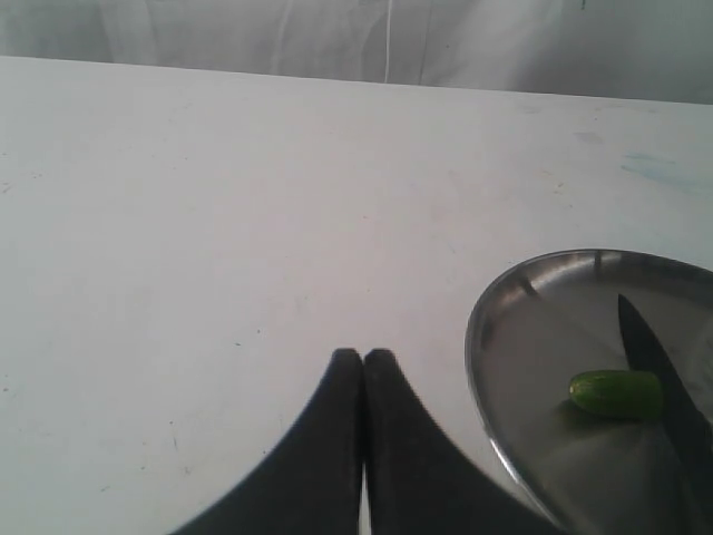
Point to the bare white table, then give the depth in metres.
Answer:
[224,223], 0.432 metres

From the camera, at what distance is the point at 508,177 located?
0.54 meters

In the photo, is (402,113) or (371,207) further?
(402,113)

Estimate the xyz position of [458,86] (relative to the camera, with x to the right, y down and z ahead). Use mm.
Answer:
(140, -211, 742)

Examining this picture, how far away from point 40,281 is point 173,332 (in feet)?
0.34

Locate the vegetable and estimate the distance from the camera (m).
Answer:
[615, 392], 0.297 m

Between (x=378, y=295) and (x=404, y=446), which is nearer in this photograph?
(x=404, y=446)

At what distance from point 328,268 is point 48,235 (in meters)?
0.20

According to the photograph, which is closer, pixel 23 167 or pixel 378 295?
pixel 378 295

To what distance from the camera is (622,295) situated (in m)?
0.39

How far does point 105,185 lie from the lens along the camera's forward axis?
46.3 centimetres

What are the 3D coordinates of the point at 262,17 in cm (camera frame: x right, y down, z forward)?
(-11.8, -28.6, 70.1)

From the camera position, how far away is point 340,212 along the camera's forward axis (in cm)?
46.0

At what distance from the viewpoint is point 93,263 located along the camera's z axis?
0.38 meters

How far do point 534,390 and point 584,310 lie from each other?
0.295 feet

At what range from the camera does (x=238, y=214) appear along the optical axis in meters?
0.44

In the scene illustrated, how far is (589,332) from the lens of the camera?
0.36 m

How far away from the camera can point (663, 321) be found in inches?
14.77

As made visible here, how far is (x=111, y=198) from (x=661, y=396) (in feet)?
1.34
